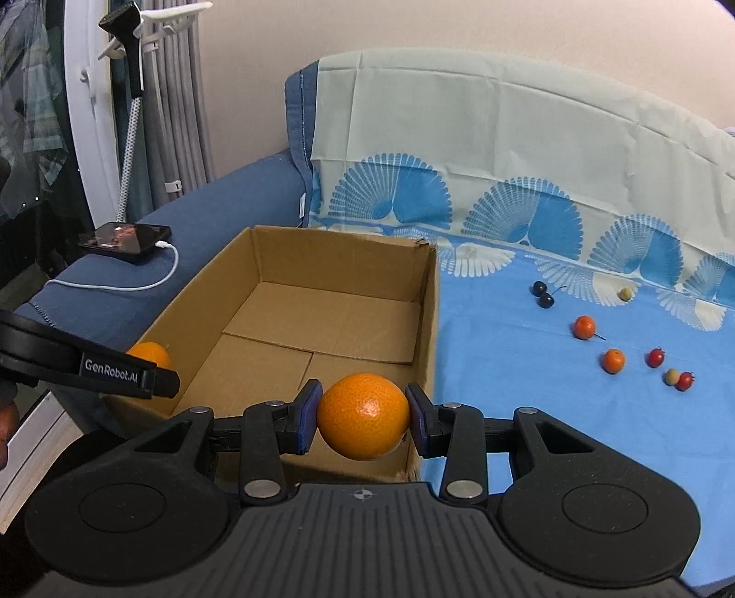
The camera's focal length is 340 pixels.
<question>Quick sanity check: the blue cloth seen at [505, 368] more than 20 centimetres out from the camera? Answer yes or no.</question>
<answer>Yes</answer>
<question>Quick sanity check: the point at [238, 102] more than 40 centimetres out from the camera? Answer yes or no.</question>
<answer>Yes</answer>
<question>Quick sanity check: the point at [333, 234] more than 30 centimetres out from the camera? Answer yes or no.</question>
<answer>Yes</answer>
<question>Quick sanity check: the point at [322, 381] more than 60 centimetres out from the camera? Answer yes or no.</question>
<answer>No</answer>
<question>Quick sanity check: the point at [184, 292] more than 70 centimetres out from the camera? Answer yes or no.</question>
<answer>No</answer>
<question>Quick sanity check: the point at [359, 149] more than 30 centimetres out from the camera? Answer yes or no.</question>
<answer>Yes</answer>
